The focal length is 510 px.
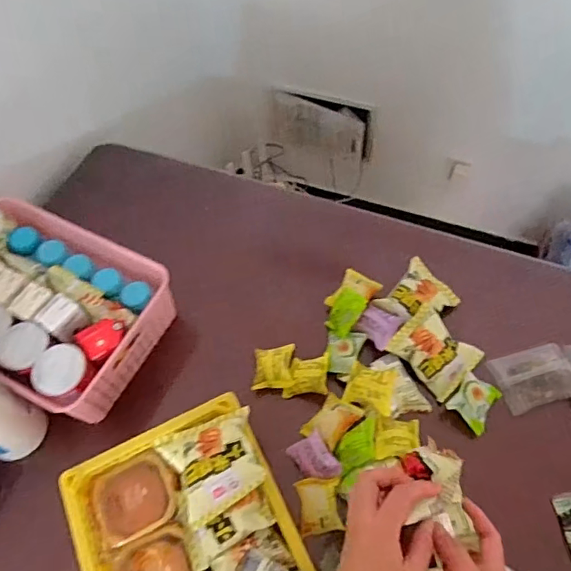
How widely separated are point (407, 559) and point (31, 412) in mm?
509

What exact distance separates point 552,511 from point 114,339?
60.9cm

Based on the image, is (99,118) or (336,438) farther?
(99,118)

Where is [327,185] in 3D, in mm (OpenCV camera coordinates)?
(129, -306, 1539)

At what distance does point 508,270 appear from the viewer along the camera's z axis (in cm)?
85.3

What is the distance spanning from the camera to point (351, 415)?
681 mm

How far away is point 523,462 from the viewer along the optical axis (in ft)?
2.261

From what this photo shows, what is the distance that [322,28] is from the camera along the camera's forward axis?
1.278 meters

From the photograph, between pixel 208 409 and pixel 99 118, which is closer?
pixel 208 409

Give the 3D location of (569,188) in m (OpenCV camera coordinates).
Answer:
(0.733, -0.251, 1.298)

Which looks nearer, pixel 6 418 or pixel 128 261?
pixel 6 418

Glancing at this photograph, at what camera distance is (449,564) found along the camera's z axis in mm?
439

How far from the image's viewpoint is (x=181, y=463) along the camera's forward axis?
0.602m

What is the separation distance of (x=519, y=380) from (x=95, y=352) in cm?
57.9

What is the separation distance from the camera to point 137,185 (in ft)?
2.974

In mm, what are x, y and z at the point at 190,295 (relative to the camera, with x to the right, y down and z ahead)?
(-172, 18, 921)

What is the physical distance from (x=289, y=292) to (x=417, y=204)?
2.268 feet

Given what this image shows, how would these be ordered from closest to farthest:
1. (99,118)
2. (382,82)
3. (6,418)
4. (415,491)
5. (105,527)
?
(415,491) < (105,527) < (6,418) < (99,118) < (382,82)

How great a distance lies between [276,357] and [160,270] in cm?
20.7

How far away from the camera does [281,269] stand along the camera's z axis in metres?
0.973

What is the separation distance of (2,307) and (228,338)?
385mm

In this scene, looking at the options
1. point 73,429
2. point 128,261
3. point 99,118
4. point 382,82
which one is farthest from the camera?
point 382,82

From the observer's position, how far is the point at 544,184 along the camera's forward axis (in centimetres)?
131.9
